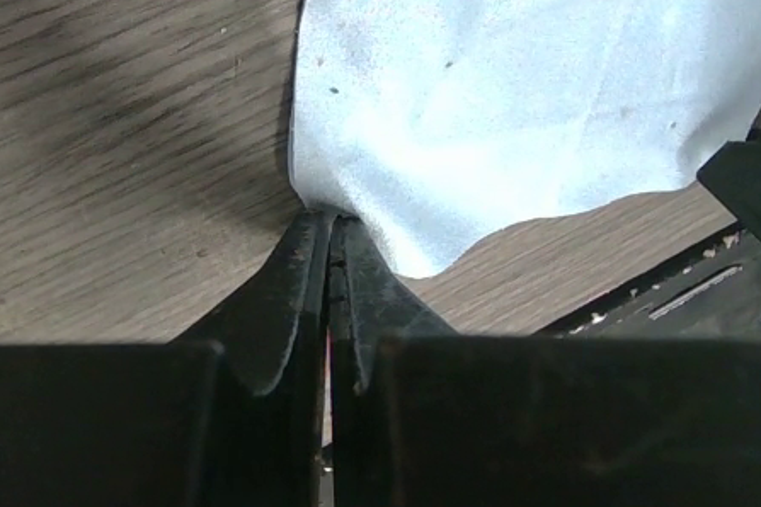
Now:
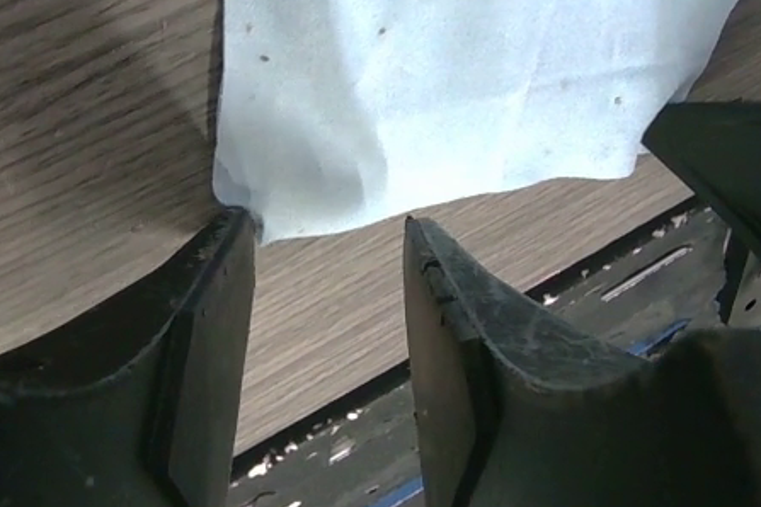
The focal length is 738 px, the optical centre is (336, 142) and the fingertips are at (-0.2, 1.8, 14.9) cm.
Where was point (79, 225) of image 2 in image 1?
[148, 251]
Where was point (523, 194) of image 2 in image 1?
[577, 218]
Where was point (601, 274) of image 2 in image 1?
[650, 293]
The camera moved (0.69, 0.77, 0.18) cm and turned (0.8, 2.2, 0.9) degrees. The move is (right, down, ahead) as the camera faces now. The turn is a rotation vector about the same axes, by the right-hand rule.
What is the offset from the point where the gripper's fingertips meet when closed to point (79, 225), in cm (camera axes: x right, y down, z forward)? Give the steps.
In image 1: (148, 251)
Lens distortion: small
Corrected for the turn = (148, 251) rotated by (-0.8, -2.2, -0.9) degrees = (119, 266)
Parallax in y = 266 - 225 = 41 px
Pixels from centre = 266 - 142 = 124 px
Depth = (focal length · move down - pixels from centre · move ahead) / parallax = (738 · 0.77 - 124 · 0.18) / 41 = (568.26 - 22.32) / 41 = 545.94 / 41 = 13.3 cm
Right of the camera = (x - centre x) · depth / focal length = (79 - 336) · 13.3 / 738 = -4.6 cm
Down from the camera = (y - centre y) · depth / focal length = (225 - 142) · 13.3 / 738 = 1.5 cm
Offset = (right, down, depth) - fingertips = (-4.6, 1.5, 13.3) - (-0.2, 1.8, 14.9) = (-4.4, -0.3, -1.6) cm
Would the fingertips close on that exact spot? maybe
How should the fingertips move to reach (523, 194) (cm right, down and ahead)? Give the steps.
In image 1: (577, 218)
Lens distortion: small
Corrected for the turn = (577, 218) rotated by (-0.8, -2.2, -0.9) degrees = (548, 224)
Parallax in y = 224 - 194 = 30 px
Pixels from centre = 224 - 142 = 82 px
Depth = (focal length · move down - pixels from centre · move ahead) / parallax = (738 · 0.77 - 82 · 0.18) / 30 = (568.26 - 14.76) / 30 = 553.5 / 30 = 18.4 cm
Right of the camera = (x - centre x) · depth / focal length = (523 - 336) · 18.4 / 738 = 4.7 cm
Down from the camera = (y - centre y) · depth / focal length = (194 - 142) · 18.4 / 738 = 1.3 cm
Offset = (right, down, depth) - fingertips = (4.7, 1.3, 18.4) - (-0.2, 1.8, 14.9) = (4.9, -0.5, 3.5) cm
Would the fingertips close on that exact spot? no
